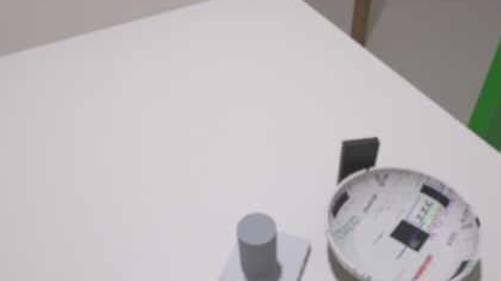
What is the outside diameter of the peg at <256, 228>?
0.040 m
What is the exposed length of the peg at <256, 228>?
0.062 m
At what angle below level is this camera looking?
43°
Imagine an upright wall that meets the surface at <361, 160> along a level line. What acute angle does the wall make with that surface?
0°
